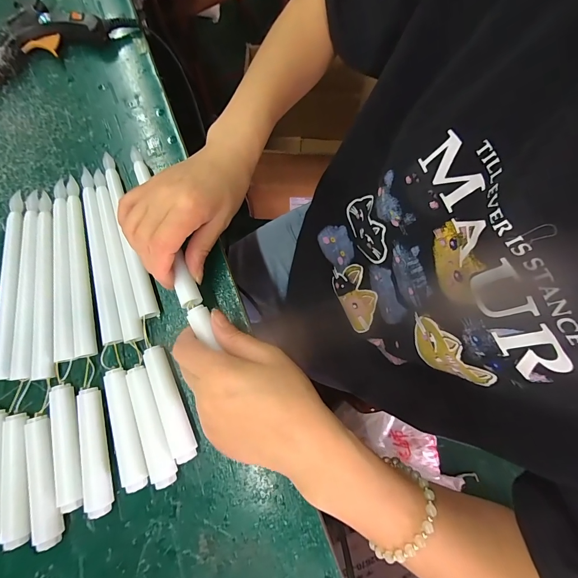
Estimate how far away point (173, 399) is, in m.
0.245
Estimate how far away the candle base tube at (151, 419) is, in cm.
24.9
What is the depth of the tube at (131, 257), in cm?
29.0
